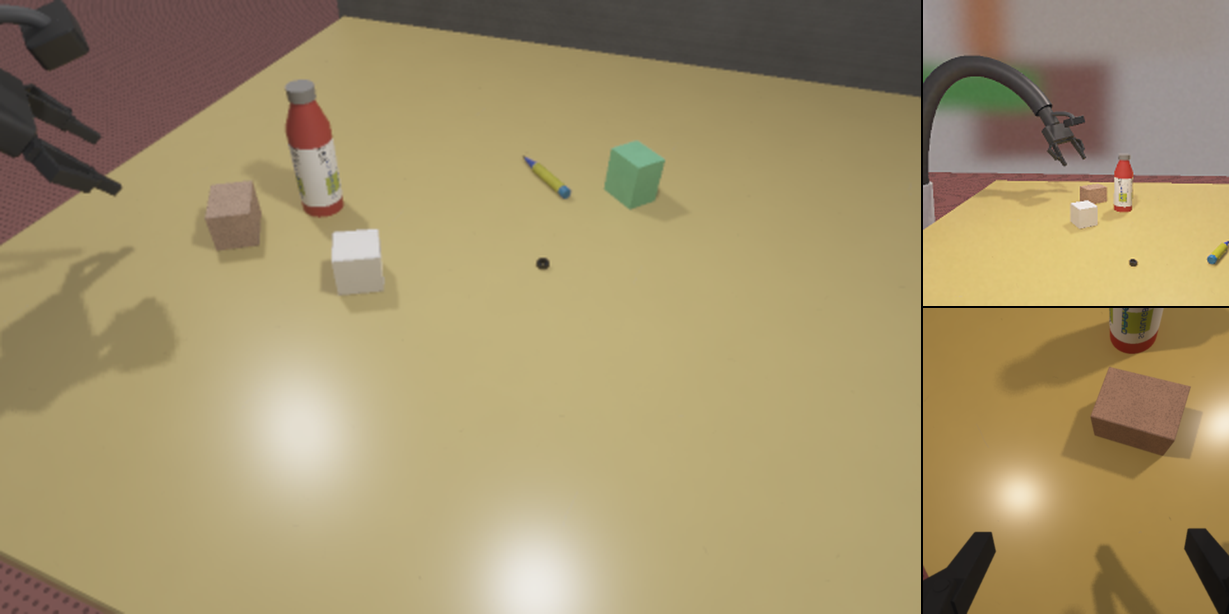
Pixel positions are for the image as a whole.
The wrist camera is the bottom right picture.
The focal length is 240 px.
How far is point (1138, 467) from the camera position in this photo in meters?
0.217

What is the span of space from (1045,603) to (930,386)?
0.256m

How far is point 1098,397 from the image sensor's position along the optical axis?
0.190 m

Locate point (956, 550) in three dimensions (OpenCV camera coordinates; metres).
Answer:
(-0.111, 0.082, 0.224)

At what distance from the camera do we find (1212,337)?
236 mm

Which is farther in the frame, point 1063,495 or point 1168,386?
point 1063,495

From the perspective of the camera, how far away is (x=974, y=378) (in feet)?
0.877

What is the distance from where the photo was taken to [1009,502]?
0.746 feet

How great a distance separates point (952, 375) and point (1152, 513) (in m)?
0.257

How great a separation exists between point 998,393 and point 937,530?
5.87 inches

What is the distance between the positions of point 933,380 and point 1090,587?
10.75 inches

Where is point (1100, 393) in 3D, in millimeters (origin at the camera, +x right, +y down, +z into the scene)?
(20, -54, 191)

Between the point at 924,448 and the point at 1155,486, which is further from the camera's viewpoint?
the point at 924,448

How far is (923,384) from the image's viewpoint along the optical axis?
0.276 metres

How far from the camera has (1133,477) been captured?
0.706 feet

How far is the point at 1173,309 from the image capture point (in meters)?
0.251
